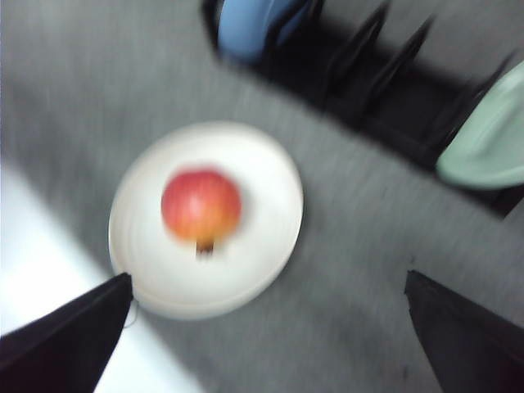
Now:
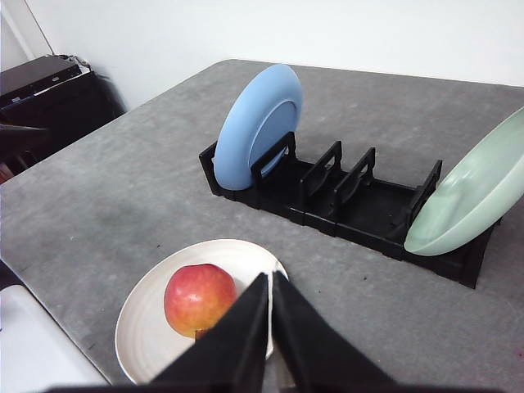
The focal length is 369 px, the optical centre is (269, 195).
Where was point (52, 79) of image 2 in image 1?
out of view
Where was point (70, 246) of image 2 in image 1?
[47, 110]
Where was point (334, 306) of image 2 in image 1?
[346, 220]
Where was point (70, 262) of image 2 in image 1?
[50, 131]
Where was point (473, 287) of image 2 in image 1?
[502, 217]
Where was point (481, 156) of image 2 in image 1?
out of view
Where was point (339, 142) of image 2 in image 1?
[384, 9]
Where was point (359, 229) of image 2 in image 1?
[388, 132]
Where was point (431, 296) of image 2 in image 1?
[455, 222]
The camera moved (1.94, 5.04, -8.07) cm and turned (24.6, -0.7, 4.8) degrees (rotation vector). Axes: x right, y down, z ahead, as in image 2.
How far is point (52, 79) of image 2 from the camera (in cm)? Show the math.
Match in image 1: out of view, so can't triangulate
Depth ~ 157.3 cm
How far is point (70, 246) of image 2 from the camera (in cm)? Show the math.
Match in image 1: (47, 110)
Lens distortion: small
With the camera's turn undone = (47, 110) rotated by (-24.6, 0.7, -4.8) degrees = (52, 290)
Disparity in y = 290 - 246 = 44 px
Pixels from centre = 290 - 195 = 95 px
Depth = (focal length * move down - pixels from centre * move ahead) / disparity = (369 * 5.04 - 95 * (-8.07)) / 44 = (1859.76 - (-766.65)) / 44 = 2626.41 / 44 = 59.7 cm
